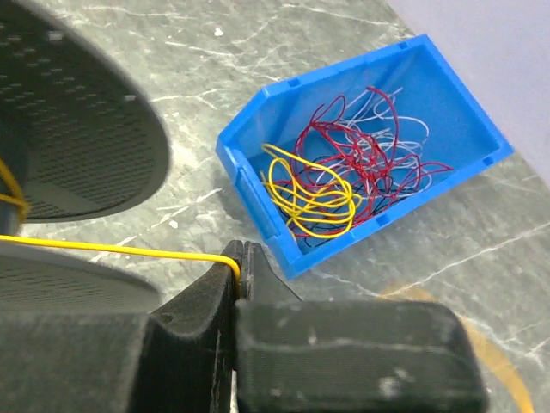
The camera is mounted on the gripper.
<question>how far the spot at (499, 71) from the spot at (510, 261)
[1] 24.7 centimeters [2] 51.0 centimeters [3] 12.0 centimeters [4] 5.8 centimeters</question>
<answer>[1] 24.7 centimeters</answer>
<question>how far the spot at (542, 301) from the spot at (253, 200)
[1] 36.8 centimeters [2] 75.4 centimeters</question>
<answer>[1] 36.8 centimeters</answer>
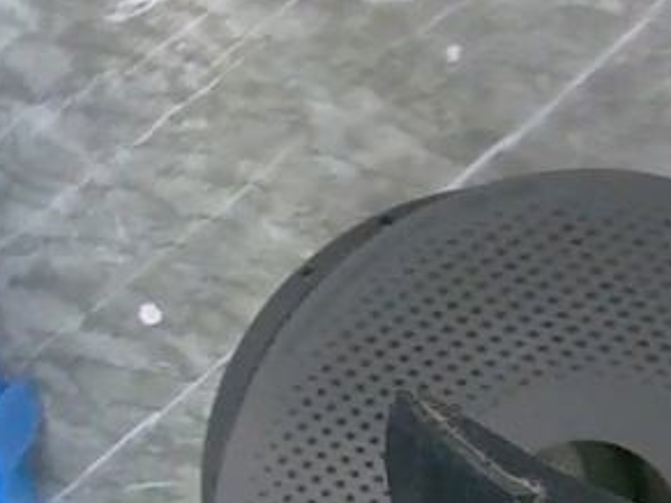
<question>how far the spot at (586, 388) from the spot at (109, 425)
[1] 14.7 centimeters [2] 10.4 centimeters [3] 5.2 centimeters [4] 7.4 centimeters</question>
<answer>[1] 14.7 centimeters</answer>
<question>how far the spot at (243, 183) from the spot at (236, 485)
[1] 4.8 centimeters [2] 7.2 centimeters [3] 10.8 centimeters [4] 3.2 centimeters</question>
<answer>[3] 10.8 centimeters</answer>
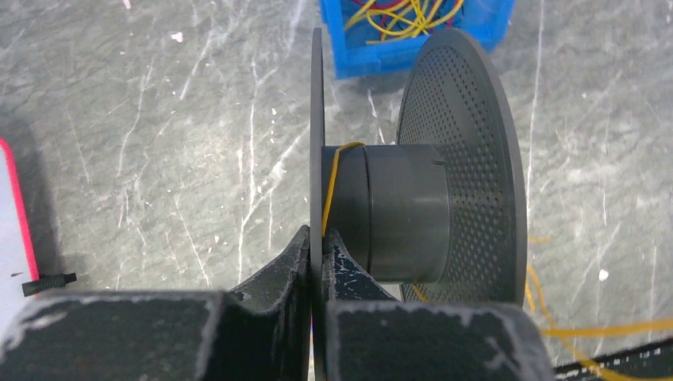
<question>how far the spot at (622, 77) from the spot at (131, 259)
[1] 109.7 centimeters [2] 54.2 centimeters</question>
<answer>[2] 54.2 centimeters</answer>
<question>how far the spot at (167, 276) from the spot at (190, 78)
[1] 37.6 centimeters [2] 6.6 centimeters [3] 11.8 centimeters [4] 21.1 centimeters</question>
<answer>[4] 21.1 centimeters</answer>
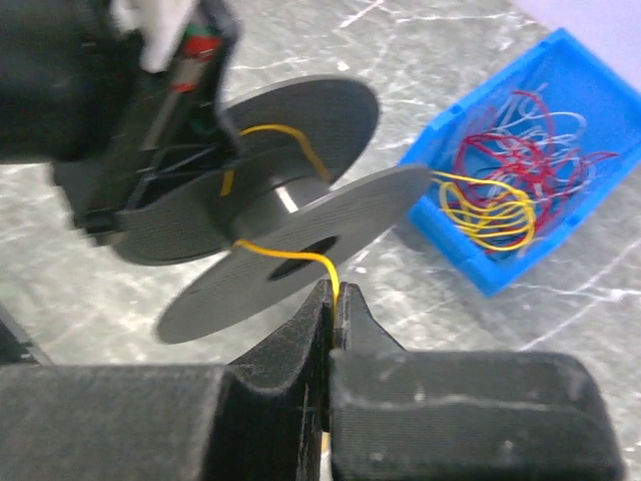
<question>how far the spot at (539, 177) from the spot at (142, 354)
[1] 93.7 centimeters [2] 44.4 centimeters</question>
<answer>[2] 44.4 centimeters</answer>
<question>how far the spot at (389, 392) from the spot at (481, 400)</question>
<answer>0.7 centimeters</answer>
